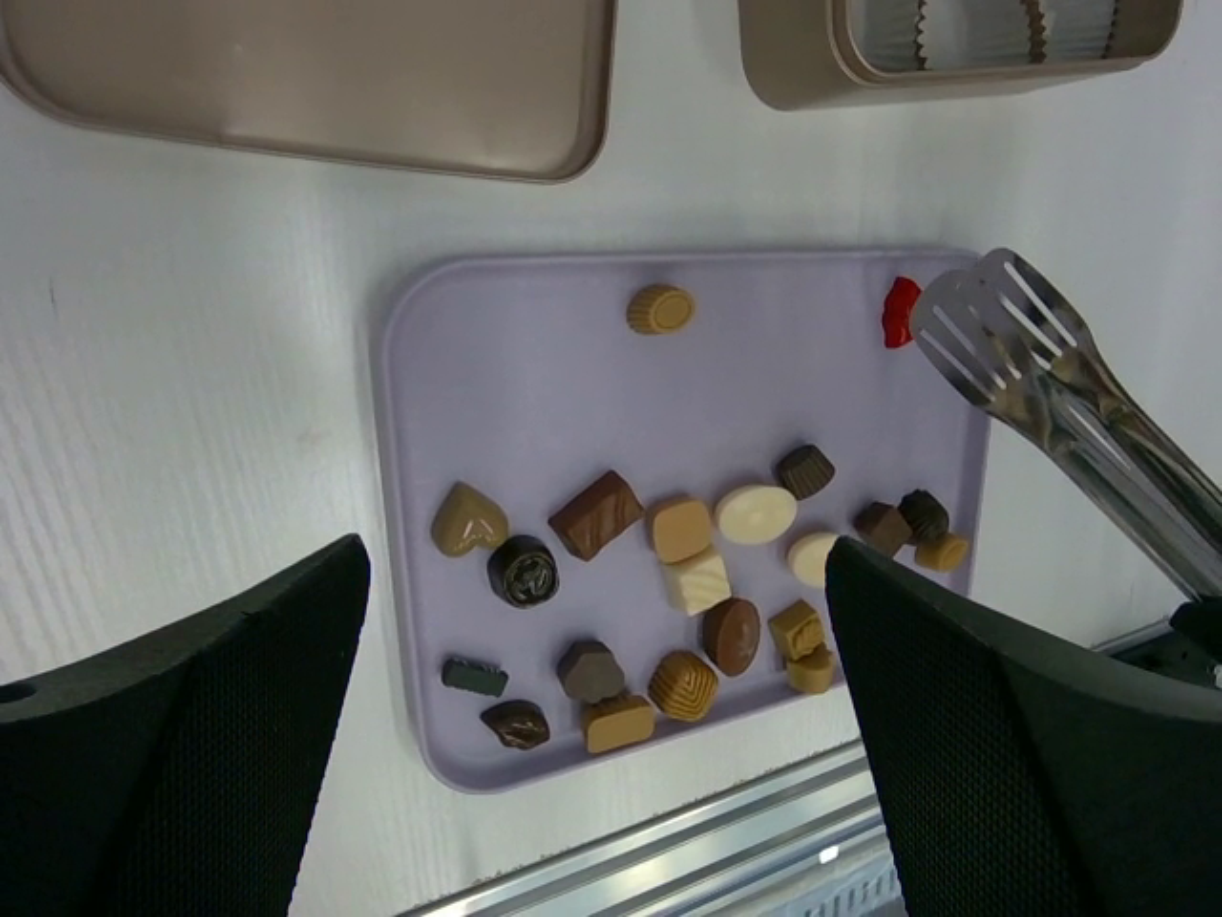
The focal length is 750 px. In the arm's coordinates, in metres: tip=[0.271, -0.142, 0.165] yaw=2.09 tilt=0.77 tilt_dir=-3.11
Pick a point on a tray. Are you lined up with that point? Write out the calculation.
Tray: at (520, 386)
Spot straight below the gripper: (435, 433)
Offset right in the image ≈ 0.033 m
Offset up in the image ≈ 0.016 m
Image right, in the arm's axes = (cos(yaw), sin(yaw)) = (cos(2.09), sin(2.09)) = (-0.496, 0.868)
Image up, in the arm's axes = (-sin(yaw), cos(yaw)) = (-0.868, -0.496)
Move = offset right × image right + offset up × image up = 0.033 × (-0.496, 0.868) + 0.016 × (-0.868, -0.496) = (-0.030, 0.021) m
New position = tip + move = (0.271, -0.142) + (-0.030, 0.021) = (0.241, -0.121) m
Length of the move = √((-0.030)² + 0.021²) = 0.037 m
Lined up (within 0.02 m)? 0.037 ≥ 0.02, so no
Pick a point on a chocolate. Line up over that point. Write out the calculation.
Chocolate: at (596, 516)
Spot straight below the gripper: (435, 433)
Offset right in the image ≈ 0.060 m
Offset up in the image ≈ -0.036 m
Image right, in the arm's axes = (cos(yaw), sin(yaw)) = (cos(2.09), sin(2.09)) = (-0.496, 0.868)
Image up, in the arm's axes = (-sin(yaw), cos(yaw)) = (-0.868, -0.496)
Move = offset right × image right + offset up × image up = 0.060 × (-0.496, 0.868) + (-0.036) × (-0.868, -0.496) = (0.001, 0.070) m
New position = tip + move = (0.271, -0.142) + (0.001, 0.070) = (0.272, -0.072) m
Length of the move = √(0.001² + 0.070²) = 0.070 m
Lined up before the move (within 0.02 m)? 0.070 ≥ 0.02, so no
